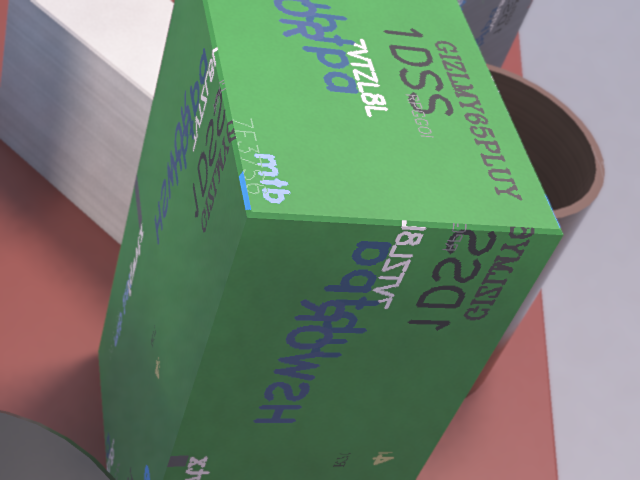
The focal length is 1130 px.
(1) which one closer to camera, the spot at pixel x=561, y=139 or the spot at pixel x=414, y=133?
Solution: The spot at pixel x=414, y=133.
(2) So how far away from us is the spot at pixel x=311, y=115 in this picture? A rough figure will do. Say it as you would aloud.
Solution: Twenty-three centimetres.
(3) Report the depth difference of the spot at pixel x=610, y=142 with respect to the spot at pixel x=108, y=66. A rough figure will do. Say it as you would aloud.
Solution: One hundred sixty-three centimetres.
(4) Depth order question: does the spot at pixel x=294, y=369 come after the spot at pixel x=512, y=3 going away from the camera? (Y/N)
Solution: N.
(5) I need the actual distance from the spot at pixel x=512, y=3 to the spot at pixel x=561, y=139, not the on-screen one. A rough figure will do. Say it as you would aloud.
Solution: Eleven centimetres.
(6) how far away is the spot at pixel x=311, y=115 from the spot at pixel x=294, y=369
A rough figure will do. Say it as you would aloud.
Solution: Five centimetres.
